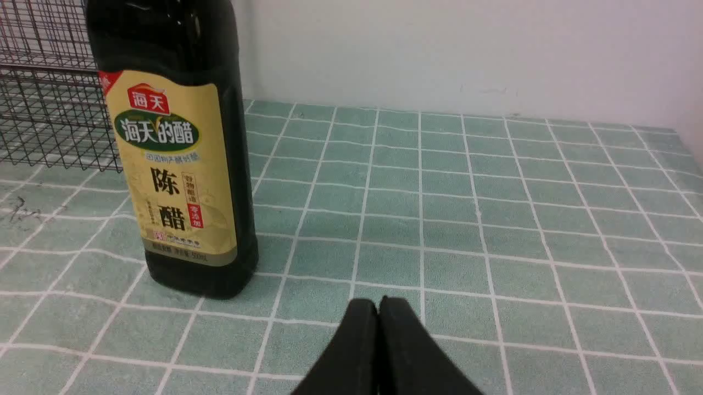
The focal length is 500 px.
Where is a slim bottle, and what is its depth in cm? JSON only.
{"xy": [165, 45], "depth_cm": 22.1}
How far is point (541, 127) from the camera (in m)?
0.541
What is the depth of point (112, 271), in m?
0.339
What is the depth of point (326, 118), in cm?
54.3
